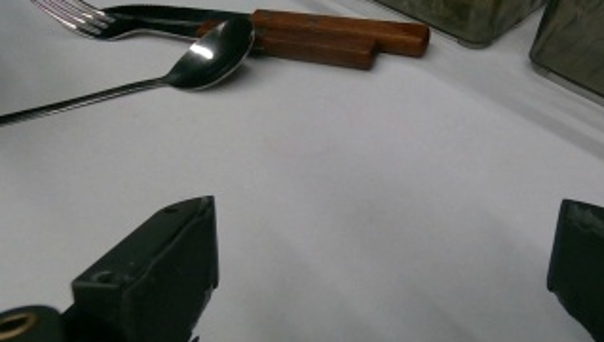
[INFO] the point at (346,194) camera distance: 15.4 centimeters.
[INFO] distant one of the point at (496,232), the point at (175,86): The point at (175,86).
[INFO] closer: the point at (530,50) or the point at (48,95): The point at (530,50).
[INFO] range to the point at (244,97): 20.0 centimeters.
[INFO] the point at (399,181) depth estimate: 15.5 centimeters.
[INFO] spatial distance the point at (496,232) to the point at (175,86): 16.1 centimeters.
